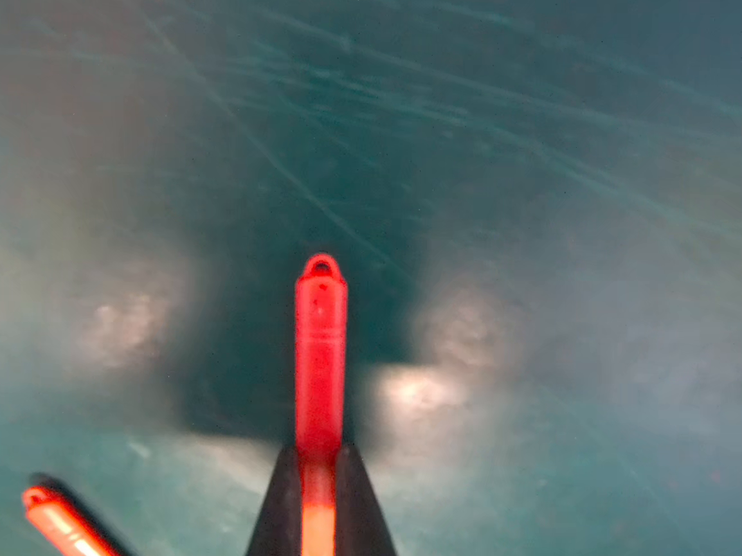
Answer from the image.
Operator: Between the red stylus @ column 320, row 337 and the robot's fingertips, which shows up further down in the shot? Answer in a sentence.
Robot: The robot's fingertips are further down in the shot.
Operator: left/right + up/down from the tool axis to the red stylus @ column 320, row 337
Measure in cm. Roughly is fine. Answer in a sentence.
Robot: Jog 0 cm right and 4 cm up.
